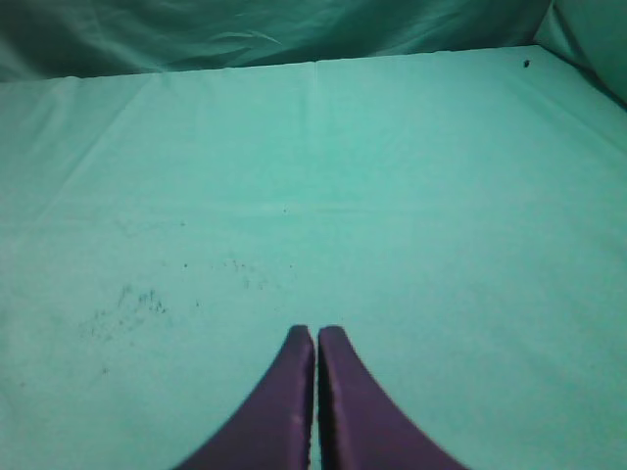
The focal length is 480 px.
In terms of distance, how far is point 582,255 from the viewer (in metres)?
0.330

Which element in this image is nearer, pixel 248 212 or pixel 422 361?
pixel 422 361

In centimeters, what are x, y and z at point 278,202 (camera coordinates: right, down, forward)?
(-3.2, -1.4, 41.5)

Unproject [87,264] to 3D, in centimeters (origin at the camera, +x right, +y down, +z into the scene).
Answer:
(-17.5, 3.6, 37.1)

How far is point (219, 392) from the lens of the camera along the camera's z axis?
0.891 ft

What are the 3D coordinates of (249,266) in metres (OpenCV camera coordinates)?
(-0.049, 0.036, 0.353)

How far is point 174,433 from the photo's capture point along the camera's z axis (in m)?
0.255

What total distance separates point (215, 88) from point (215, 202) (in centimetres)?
26.3

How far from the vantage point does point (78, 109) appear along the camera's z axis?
61.9 centimetres

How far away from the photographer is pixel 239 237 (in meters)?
0.381

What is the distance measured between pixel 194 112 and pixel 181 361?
0.365m

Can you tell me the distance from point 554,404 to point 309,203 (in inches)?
9.15

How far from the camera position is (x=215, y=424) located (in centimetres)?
25.7

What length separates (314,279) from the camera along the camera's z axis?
33.5cm

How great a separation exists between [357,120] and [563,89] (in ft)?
0.754

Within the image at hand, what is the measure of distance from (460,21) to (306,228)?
1.451 ft

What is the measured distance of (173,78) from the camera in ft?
2.205

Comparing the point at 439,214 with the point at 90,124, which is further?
the point at 90,124

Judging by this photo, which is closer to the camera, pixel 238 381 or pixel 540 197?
pixel 238 381

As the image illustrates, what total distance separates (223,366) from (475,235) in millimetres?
201

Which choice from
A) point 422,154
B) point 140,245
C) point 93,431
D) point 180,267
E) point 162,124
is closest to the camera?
point 93,431

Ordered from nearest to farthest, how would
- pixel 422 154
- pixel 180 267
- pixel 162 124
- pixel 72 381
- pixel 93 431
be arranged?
pixel 93 431 → pixel 72 381 → pixel 180 267 → pixel 422 154 → pixel 162 124

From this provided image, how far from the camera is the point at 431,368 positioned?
0.890 ft
